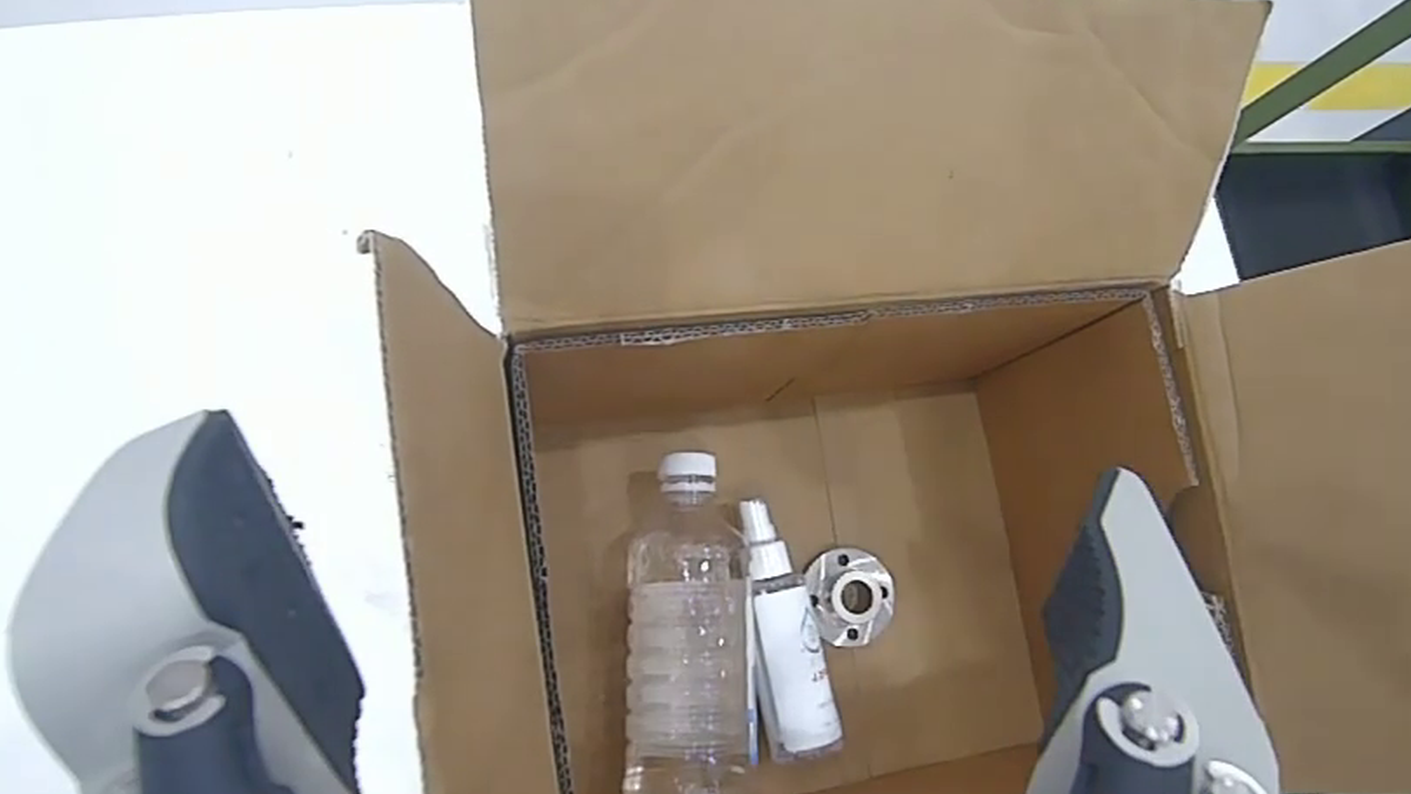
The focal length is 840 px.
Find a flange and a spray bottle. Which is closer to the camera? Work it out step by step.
Flange: pixel (849, 591), depth ~ 48.0 cm
Spray bottle: pixel (794, 672), depth ~ 43.5 cm
Depths: 43.5 < 48.0
Closer to the camera: spray bottle
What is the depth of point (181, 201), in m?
0.440
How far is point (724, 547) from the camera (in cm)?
42.0
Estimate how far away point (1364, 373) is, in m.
0.336
